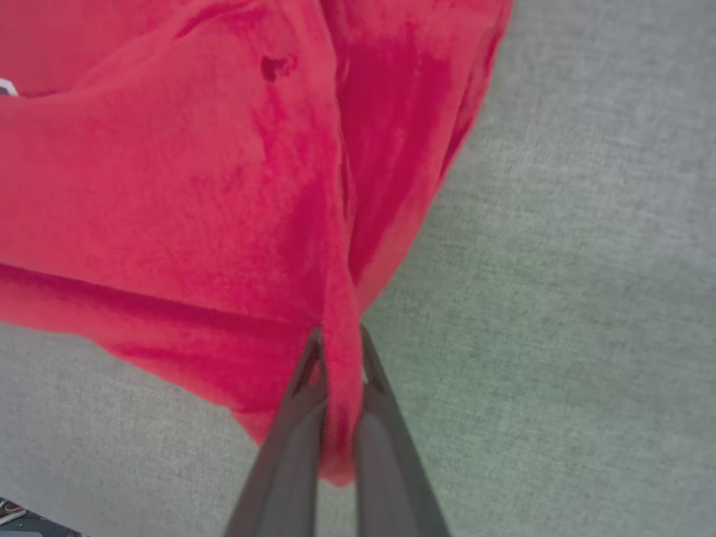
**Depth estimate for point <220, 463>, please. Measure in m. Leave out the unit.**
0.14

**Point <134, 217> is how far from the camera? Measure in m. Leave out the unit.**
0.12

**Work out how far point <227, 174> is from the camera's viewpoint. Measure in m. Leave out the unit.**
0.11

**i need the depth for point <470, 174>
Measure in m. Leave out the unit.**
0.11

